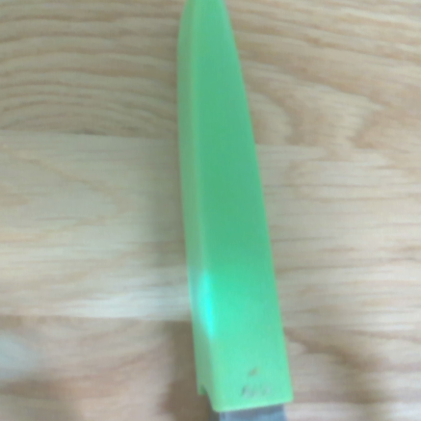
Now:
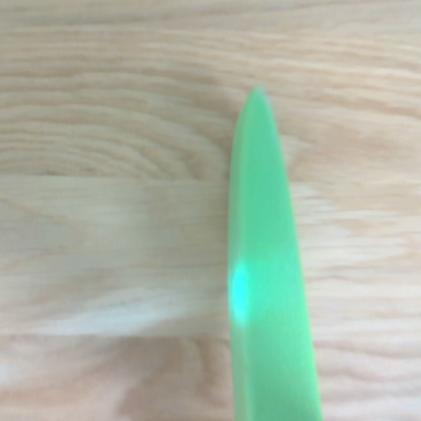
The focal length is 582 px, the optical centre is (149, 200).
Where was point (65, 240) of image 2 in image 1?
[104, 209]
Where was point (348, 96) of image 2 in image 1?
out of view
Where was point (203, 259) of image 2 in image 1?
hidden
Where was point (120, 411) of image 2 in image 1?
[164, 407]
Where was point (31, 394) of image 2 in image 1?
[63, 384]
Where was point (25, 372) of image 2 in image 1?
[56, 358]
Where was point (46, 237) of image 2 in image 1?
[82, 205]
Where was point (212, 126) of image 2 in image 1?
[272, 84]
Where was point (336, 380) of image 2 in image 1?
[409, 373]
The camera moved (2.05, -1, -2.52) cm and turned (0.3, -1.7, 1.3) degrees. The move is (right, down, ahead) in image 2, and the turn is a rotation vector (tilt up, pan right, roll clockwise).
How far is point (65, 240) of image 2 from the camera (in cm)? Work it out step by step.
Same point in image 1: (104, 209)
Lens distortion: small
Without the rotation = (104, 209) rotated by (-0.3, 1.7, -1.3) degrees = (122, 213)
Parallax in x = 122 - 65 = 57 px
Pixels from centre = 122 - 149 = -27 px
Depth = (focal length × move right - pixels from centre × move ahead) / parallax = (582 × 2.05 - (-27) × (-2.52)) / 57 = (1193.1 - 68.04) / 57 = 1125.06 / 57 = 19.7 cm
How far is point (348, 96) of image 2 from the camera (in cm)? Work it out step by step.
Same point in image 1: out of view, so can't triangulate
Depth by eye ≈ 20.7 cm
